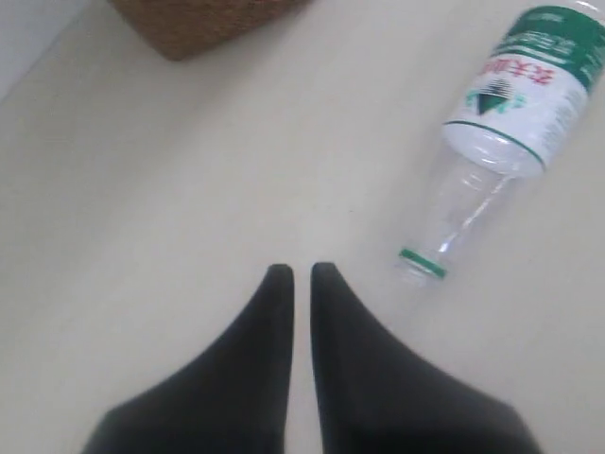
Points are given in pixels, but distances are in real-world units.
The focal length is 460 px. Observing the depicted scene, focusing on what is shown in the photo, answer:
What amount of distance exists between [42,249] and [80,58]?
20.0 cm

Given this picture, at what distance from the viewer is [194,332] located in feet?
1.189

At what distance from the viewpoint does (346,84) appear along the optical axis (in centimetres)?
38.6

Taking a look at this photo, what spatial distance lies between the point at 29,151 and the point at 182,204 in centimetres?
19.1

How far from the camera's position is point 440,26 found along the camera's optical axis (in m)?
0.376

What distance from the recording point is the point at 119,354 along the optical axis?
0.376 meters

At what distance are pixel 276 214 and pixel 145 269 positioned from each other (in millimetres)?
122

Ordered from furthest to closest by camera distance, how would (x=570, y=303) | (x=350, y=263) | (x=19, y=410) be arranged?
(x=19, y=410)
(x=350, y=263)
(x=570, y=303)

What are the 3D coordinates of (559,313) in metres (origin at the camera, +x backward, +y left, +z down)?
(-0.293, -0.161, 0.067)

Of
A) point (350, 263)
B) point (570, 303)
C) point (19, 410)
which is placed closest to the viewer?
point (570, 303)

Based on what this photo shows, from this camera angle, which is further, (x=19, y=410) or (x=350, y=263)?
(x=19, y=410)

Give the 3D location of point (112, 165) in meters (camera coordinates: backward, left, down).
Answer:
(-0.434, 0.175, -0.037)

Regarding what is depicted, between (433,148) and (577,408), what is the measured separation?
188mm

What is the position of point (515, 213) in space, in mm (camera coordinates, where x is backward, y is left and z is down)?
(-318, -146, 5)

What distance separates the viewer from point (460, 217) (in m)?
0.328

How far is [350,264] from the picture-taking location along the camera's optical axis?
34.1cm

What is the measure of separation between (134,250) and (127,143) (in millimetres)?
105

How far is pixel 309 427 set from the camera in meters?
0.316

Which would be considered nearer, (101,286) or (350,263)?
(350,263)

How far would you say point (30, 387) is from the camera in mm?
391

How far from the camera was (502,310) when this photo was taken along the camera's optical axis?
0.303 meters

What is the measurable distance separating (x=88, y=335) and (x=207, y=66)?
0.844 feet

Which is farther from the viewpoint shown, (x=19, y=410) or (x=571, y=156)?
(x=19, y=410)
